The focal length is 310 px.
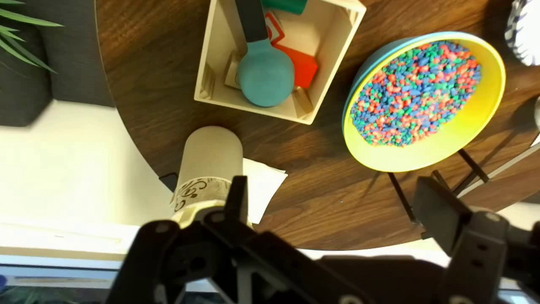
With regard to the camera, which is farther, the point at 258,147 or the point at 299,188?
the point at 299,188

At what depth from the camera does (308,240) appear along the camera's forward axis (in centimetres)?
63.0

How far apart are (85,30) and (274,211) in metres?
0.818

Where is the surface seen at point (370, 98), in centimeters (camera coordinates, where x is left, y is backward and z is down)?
(-12.4, -38.8, -6.8)

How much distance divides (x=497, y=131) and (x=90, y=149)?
1100 mm

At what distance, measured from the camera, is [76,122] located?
107.0 centimetres

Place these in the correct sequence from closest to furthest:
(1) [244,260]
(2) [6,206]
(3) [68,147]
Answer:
(1) [244,260]
(2) [6,206]
(3) [68,147]

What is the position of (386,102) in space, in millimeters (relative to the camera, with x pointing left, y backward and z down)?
(-146, -394, -64)

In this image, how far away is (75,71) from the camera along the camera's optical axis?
3.313 feet

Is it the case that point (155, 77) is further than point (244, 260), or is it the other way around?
point (155, 77)

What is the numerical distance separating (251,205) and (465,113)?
1.145ft

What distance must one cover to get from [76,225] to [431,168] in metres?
0.947

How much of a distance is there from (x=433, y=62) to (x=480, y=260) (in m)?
0.330

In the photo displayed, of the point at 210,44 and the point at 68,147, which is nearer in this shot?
the point at 210,44

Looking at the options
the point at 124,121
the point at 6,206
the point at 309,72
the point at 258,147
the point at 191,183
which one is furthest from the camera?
the point at 6,206

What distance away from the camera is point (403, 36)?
35.6cm

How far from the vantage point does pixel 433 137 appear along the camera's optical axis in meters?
0.435

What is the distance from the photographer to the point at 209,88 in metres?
0.331

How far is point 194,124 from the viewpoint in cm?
41.1

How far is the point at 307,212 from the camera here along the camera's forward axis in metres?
0.567

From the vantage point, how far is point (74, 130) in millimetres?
1051

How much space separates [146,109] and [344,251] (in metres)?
0.498

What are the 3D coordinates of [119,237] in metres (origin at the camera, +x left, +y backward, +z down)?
(0.479, -0.974, 0.265)
